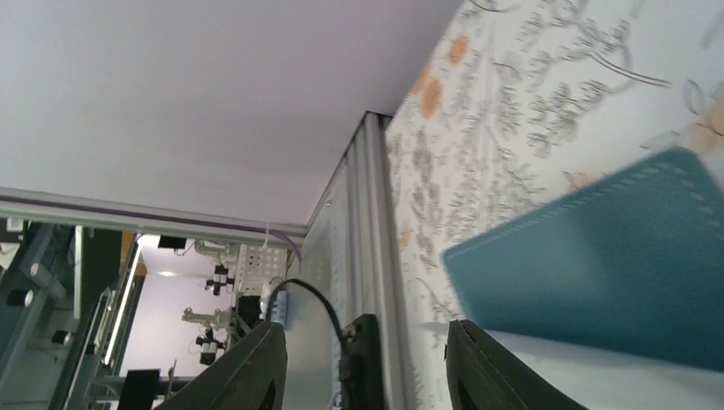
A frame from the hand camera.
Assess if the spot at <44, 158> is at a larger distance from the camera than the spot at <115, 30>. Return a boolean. true
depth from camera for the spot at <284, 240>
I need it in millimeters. 604
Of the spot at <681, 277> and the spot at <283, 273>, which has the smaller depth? spot at <681, 277>
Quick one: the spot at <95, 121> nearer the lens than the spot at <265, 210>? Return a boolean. true
